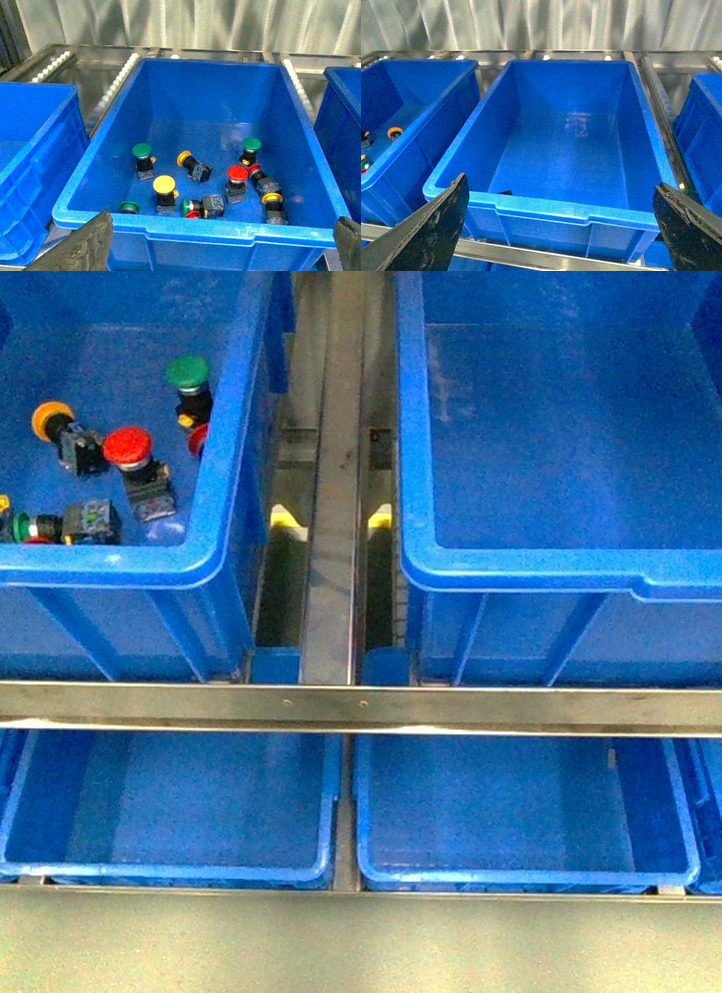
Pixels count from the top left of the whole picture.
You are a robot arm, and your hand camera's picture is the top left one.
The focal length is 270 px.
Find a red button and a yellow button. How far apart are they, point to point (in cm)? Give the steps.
Red button: pixel (237, 174), depth ≈ 50.5 cm
Yellow button: pixel (163, 185), depth ≈ 48.2 cm
Offset across the image ≈ 13.6 cm
Depth offset = 50.5 - 48.2 = 2.3 cm
Distance = √(offset across the image² + depth offset²) = √(13.6² + 2.3²) = 13.8 cm
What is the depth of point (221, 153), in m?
0.649
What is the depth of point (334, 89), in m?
0.574
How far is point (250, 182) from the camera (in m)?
0.582
